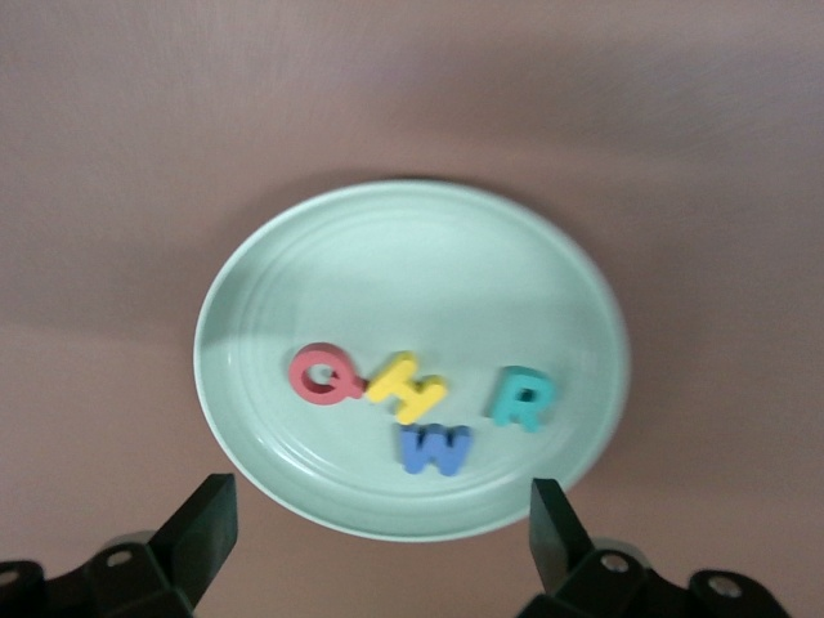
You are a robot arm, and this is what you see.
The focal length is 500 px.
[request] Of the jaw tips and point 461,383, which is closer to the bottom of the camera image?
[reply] the jaw tips
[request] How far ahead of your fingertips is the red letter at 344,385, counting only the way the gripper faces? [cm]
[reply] ~9.1 cm
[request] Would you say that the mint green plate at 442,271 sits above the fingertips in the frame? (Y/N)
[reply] Y
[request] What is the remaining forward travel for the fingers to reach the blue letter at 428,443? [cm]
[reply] ~10.3 cm
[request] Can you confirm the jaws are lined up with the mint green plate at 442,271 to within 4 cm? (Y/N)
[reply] N
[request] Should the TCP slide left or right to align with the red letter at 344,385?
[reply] left
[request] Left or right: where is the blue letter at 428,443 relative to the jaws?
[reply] right
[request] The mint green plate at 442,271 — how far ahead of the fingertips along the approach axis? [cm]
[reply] ~7.6 cm
